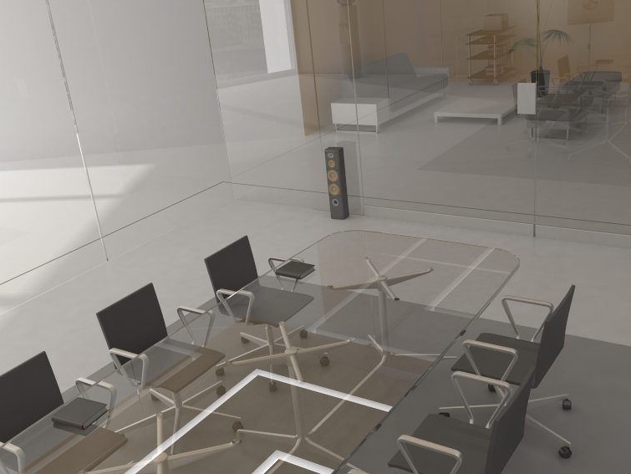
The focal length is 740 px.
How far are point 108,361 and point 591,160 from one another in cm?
402

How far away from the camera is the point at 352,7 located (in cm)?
666

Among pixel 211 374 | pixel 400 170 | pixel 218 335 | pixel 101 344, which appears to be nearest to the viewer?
pixel 211 374

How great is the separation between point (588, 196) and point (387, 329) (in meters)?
3.14

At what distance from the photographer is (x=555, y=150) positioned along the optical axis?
6088mm

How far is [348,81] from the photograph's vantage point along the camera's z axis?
6.96m

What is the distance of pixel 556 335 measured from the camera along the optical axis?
12.0 ft

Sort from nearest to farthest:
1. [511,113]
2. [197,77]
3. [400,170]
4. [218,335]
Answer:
[218,335]
[511,113]
[400,170]
[197,77]

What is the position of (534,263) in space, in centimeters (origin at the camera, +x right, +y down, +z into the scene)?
(175, 22, 594)

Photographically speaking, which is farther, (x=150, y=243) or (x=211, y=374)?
(x=150, y=243)

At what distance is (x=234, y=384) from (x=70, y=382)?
2066 millimetres

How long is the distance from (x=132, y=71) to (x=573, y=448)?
16.7ft

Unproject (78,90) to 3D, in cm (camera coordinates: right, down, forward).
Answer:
(-205, -126, 646)

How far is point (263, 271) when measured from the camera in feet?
20.9

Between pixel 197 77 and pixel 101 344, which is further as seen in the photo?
pixel 197 77

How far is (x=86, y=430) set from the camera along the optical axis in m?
3.11

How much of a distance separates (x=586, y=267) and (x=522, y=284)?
58cm

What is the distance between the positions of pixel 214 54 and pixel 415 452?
18.2 feet

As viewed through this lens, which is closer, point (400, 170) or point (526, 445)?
point (526, 445)

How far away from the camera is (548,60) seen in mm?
5871

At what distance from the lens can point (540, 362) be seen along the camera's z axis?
3.53m

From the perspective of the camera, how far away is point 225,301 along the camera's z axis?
13.7 feet

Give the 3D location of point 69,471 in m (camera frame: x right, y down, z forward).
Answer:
(-0.96, 0.92, 2.86)
